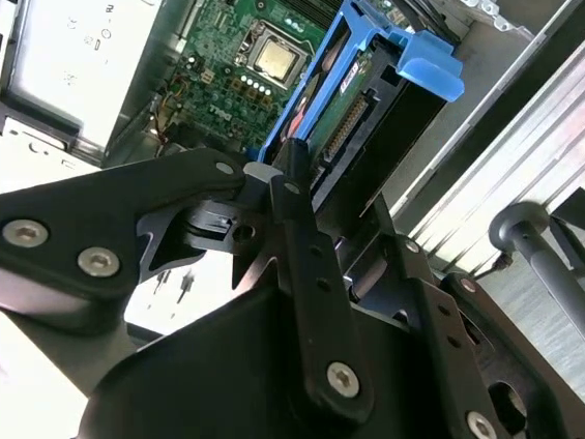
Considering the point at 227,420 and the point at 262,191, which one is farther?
the point at 262,191

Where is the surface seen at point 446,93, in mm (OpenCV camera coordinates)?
(45, -37, 117)

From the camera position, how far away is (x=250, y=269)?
108mm

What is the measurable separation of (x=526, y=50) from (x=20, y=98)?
1.223ft

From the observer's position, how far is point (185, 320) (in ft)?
2.222

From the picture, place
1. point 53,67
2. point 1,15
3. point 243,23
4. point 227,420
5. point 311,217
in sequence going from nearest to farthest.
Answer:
point 227,420
point 311,217
point 1,15
point 53,67
point 243,23

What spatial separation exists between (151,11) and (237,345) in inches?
10.78

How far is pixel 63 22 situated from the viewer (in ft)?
0.910

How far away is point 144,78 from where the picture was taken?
0.345m

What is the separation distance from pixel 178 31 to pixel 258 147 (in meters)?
0.148

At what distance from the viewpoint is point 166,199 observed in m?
0.090

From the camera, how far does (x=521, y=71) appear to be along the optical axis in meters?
0.283

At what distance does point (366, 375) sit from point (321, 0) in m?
0.401

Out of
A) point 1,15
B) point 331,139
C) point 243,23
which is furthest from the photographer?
point 243,23

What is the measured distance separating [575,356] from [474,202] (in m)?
2.085

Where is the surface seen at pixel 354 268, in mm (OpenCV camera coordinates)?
(20, 16, 134)

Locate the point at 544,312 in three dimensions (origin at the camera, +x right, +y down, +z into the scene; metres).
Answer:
(1.170, 0.431, 1.882)

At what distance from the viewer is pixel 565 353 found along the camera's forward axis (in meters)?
2.068

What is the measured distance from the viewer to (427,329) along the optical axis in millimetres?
88

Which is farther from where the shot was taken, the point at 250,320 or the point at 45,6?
the point at 45,6

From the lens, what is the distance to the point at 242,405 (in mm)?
63

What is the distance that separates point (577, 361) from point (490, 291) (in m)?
0.791

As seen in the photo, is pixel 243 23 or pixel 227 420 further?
pixel 243 23
